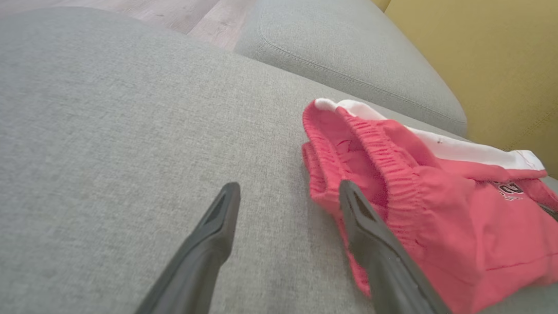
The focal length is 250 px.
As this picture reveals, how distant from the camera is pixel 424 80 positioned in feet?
1.859

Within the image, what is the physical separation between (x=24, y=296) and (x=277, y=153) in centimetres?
14.8

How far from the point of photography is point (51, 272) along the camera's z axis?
10.0 centimetres

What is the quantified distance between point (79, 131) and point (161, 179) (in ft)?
0.198

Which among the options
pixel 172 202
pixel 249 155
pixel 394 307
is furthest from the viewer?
pixel 249 155

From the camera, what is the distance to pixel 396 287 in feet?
0.203

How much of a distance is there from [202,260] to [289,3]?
0.687 meters

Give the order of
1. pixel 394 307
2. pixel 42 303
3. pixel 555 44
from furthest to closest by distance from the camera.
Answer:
pixel 555 44 > pixel 42 303 > pixel 394 307

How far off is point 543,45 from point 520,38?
0.070m

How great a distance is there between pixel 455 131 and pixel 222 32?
1111 mm

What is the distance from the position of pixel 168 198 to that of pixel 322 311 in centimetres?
10.0

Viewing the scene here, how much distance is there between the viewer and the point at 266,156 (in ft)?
0.602

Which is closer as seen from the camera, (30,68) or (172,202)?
(172,202)

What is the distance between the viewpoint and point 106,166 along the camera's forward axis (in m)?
0.140

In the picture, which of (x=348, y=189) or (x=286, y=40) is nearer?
(x=348, y=189)

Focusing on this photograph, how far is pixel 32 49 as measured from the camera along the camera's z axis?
0.648 feet

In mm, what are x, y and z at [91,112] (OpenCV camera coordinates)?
(-122, -29, 165)

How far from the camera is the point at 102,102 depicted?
0.175m

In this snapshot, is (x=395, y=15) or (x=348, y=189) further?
(x=395, y=15)

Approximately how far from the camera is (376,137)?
0.447 ft

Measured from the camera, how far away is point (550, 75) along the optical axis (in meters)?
0.470

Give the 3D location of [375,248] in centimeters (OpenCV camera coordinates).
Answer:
(2.9, 2.8, 7.4)

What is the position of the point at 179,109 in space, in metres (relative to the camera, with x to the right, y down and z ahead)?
(-0.074, -0.035, 0.191)
